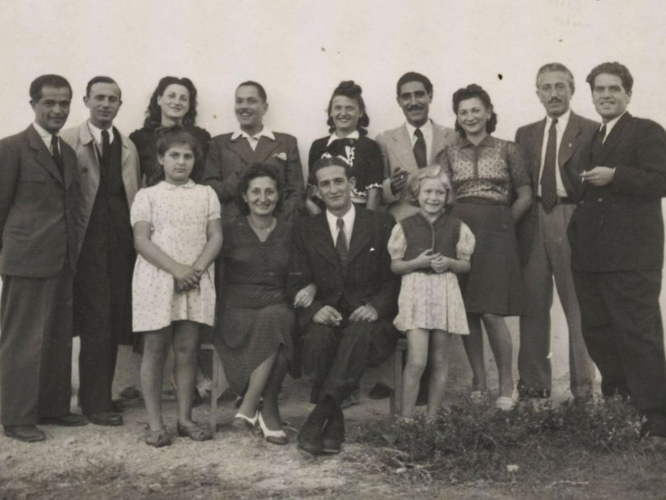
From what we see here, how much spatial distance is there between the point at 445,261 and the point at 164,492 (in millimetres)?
1862

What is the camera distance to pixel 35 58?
6114 millimetres

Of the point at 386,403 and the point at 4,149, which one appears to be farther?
the point at 386,403

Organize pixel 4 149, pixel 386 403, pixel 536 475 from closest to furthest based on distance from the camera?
pixel 536 475 < pixel 4 149 < pixel 386 403

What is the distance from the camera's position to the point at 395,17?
6103 mm

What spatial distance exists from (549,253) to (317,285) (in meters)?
1.50

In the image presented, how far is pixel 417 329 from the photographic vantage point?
4.72m

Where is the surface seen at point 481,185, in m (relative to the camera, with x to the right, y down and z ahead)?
(0.86, -0.37, 5.18)

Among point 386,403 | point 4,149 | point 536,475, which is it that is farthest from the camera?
point 386,403

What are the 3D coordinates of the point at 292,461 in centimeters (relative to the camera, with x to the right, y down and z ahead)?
(-20, 102, 435)

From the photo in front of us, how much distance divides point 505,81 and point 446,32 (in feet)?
1.70

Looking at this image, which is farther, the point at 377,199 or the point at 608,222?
the point at 377,199

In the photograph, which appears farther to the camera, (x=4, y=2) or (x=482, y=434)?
(x=4, y=2)

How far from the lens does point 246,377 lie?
4.78 m

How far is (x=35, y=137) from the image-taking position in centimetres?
487

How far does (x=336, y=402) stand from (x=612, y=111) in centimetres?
206

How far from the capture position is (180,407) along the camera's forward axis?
4767mm

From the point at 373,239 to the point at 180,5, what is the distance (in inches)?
94.2

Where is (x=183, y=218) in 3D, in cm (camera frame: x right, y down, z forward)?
(-80, -17, 477)

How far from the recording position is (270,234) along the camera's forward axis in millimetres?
5030

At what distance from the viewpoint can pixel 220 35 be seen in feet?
20.2

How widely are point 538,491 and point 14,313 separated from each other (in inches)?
111

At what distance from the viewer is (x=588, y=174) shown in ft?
14.7
